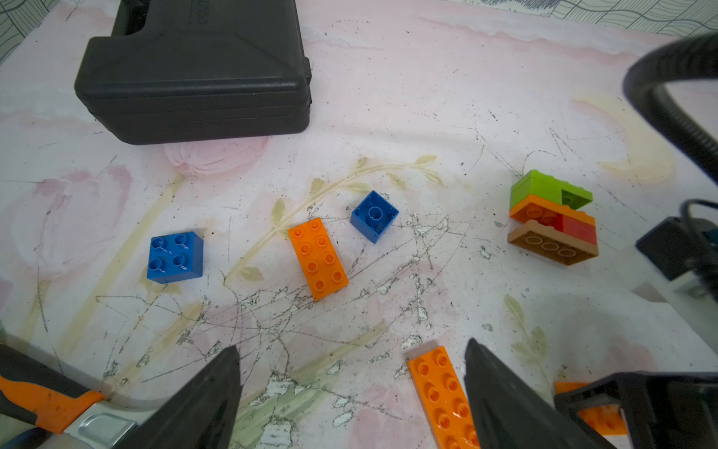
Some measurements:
lateral gap from the gripper to the black case at pixel x=198, y=70: Left: 5.3 in.
the blue square lego brick at pixel x=175, y=250 along-axis offset from the gripper tips: 4.1 in.
the black case at pixel x=198, y=70 distance from lens: 8.5 in.
